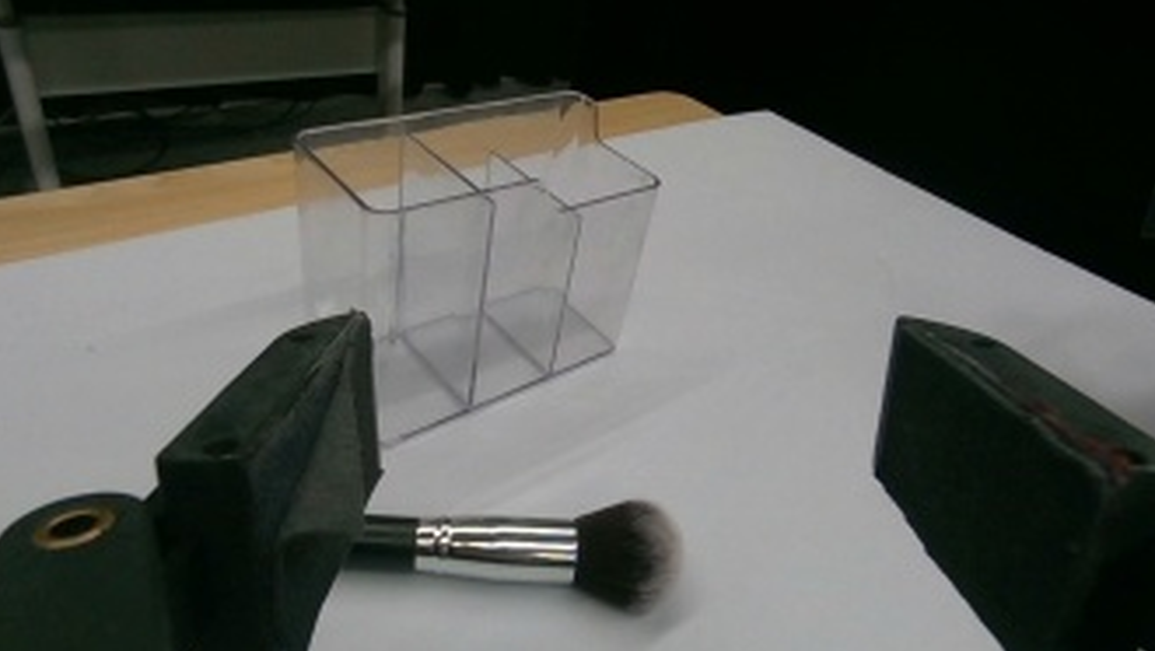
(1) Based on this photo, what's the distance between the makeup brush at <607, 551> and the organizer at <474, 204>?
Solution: 11.8 cm.
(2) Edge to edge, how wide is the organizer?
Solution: 13.2 cm.
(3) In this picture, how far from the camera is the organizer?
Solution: 24.2 cm.
